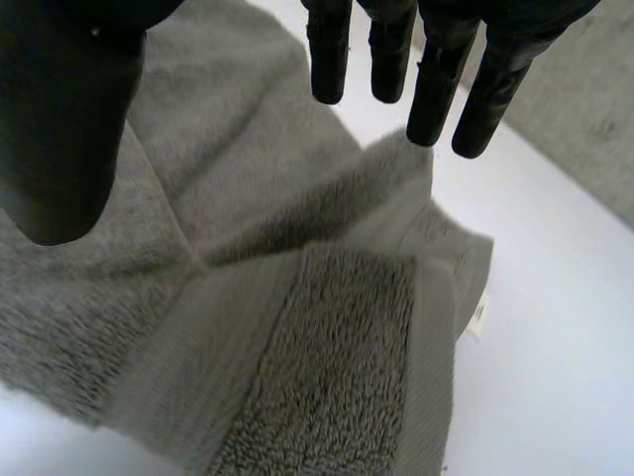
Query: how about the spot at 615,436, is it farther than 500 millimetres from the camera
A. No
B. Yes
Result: A
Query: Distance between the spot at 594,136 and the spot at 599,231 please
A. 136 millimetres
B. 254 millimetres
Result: A
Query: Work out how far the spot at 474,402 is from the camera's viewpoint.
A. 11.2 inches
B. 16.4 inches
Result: A
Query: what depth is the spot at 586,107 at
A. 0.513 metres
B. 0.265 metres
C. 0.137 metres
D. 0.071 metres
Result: A
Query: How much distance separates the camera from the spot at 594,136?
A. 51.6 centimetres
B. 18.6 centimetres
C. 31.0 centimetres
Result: A
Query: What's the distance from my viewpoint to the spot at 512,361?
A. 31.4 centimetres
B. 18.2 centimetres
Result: A
